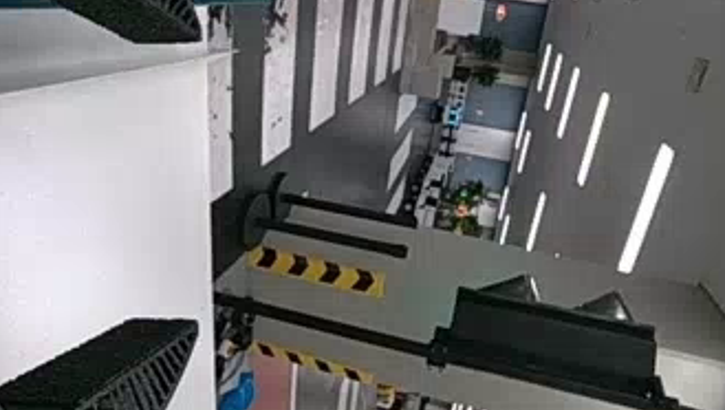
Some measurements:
distance camera the spot at x=540, y=201
Round it. Answer: 8.8m
which one closer to camera, the spot at x=633, y=393 or the spot at x=146, y=203? Answer: The spot at x=146, y=203
What's nearer the camera in this picture, the spot at x=695, y=225 or the spot at x=283, y=42? Answer: The spot at x=283, y=42
Tell which is farther away: the spot at x=82, y=87 or the spot at x=516, y=170. Answer: The spot at x=516, y=170
Next, the distance between the spot at x=146, y=203 and the spot at x=633, y=393. Round it. Answer: 1.7m
Let me check the distance from the spot at x=695, y=225 to the spot at x=283, y=42. Round it. Answer: 2.9m
I need the actual distance from the spot at x=540, y=201 to the spot at x=516, y=170, not the on-screen one. Round it. Answer: 4.4m
